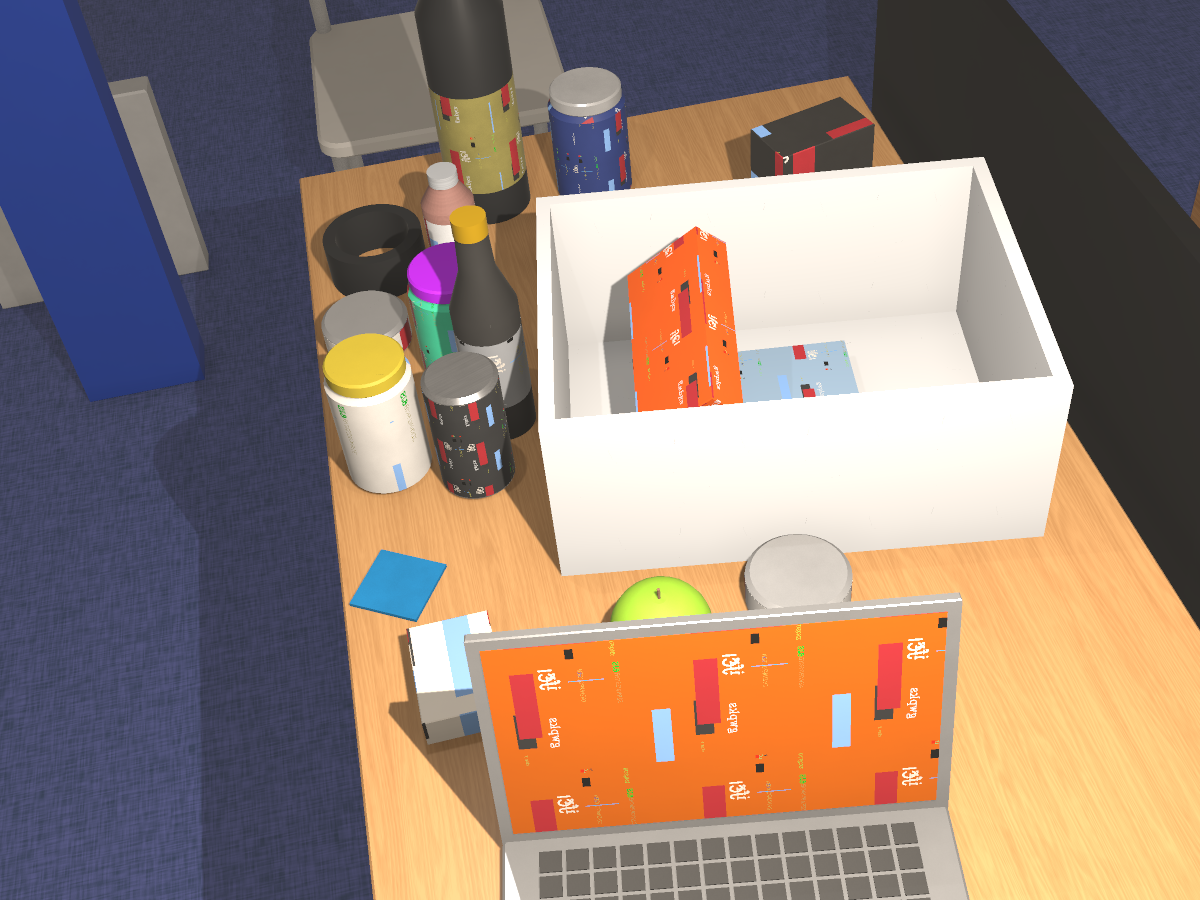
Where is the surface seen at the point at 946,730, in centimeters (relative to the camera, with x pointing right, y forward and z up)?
(23.3, 98.1, -18.9)

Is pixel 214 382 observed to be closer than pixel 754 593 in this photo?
No

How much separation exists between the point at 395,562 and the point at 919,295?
55.7cm

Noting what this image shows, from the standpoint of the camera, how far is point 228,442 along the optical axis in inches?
103.65

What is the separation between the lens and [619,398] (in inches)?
53.47

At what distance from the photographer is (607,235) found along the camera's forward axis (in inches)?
52.16

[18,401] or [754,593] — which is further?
[18,401]

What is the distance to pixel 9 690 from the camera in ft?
7.474

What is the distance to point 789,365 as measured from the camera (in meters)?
1.332

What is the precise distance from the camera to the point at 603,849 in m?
1.022

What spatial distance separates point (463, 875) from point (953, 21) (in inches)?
37.75

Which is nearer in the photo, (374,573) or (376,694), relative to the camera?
(376,694)

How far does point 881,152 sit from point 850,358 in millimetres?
344

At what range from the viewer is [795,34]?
3.459m

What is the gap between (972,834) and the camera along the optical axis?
1.021m

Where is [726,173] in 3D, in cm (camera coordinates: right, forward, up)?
(13.9, 160.0, 30.4)

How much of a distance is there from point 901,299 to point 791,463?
334 millimetres
